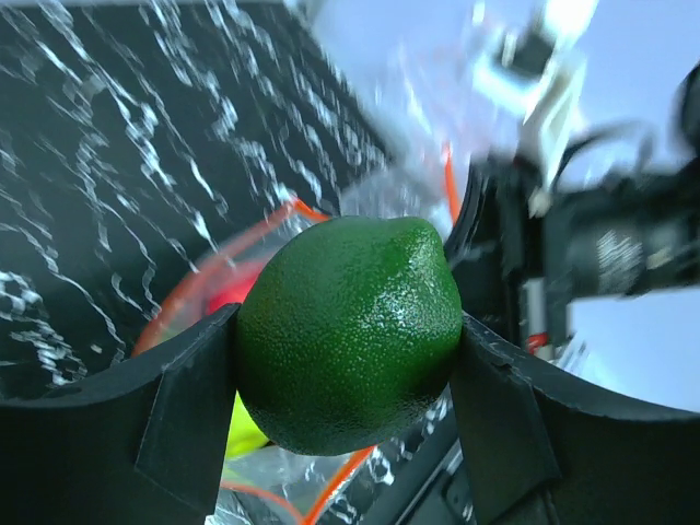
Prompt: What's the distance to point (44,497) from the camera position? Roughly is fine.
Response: 37 mm

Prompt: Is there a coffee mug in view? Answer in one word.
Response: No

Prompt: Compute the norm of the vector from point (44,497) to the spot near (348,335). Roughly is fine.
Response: 72 mm

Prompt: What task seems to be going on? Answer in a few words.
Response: Picking up a green fruit

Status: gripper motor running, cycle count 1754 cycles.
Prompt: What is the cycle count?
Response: The cycle count is 1754 cycles.

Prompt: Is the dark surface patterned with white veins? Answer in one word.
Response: Yes

